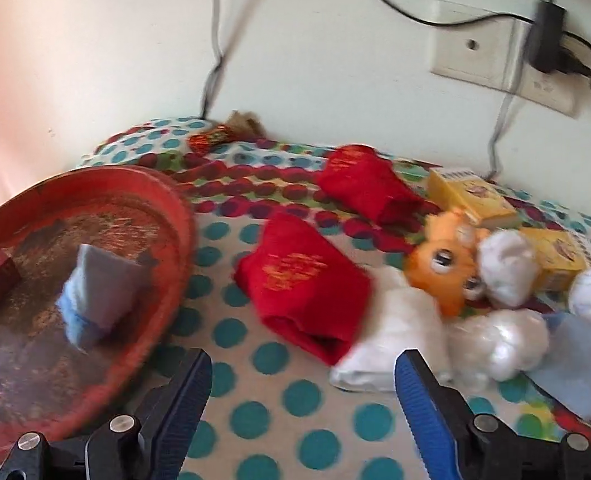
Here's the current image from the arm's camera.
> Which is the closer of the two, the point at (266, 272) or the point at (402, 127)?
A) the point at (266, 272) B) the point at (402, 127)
A
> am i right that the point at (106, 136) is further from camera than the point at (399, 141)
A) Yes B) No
A
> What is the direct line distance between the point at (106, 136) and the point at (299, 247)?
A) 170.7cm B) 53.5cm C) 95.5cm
B
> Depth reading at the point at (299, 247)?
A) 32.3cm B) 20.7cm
B
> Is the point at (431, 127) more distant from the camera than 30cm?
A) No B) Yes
B
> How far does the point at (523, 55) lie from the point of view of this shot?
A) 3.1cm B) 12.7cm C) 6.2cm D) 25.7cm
D
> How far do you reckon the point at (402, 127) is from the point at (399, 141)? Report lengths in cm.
1.9cm
